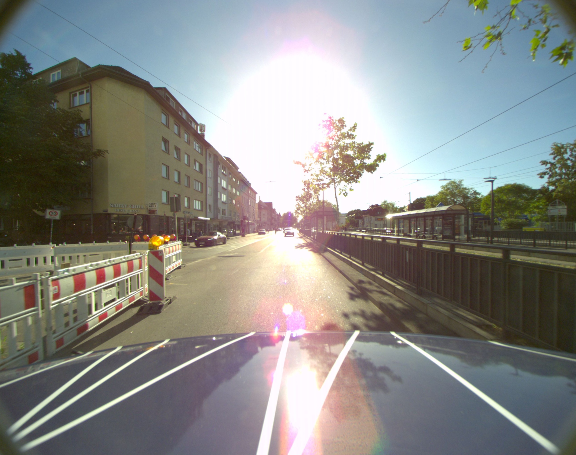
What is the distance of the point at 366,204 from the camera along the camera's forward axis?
59.1m

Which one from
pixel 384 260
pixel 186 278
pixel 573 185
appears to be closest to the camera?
pixel 384 260

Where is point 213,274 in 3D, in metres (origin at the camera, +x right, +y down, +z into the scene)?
(-2.82, 1.68, 7.51)

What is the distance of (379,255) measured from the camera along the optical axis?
202 inches

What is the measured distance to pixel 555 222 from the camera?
32095mm

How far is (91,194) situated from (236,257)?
50.2 ft

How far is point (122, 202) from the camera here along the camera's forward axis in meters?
17.2

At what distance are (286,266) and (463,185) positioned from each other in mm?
85550

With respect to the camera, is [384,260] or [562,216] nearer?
[384,260]

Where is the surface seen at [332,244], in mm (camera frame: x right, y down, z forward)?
(2397, 819, 11157)

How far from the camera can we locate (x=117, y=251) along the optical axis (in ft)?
27.6

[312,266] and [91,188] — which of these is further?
[91,188]

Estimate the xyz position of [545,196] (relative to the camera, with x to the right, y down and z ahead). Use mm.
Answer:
(42296, -5489, 33389)

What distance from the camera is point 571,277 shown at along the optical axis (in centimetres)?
616

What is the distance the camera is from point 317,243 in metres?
17.1

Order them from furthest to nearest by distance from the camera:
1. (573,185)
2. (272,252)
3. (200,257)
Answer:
(573,185)
(272,252)
(200,257)

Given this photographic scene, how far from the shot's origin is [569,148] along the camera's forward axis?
31685mm

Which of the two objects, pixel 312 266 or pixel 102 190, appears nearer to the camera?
pixel 312 266

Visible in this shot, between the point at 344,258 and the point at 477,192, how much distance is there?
84428mm

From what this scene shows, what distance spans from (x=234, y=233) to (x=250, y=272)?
41186mm

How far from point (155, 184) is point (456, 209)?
2762 centimetres

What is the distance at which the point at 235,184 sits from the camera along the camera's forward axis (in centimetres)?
4645

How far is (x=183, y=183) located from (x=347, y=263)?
23.4 meters
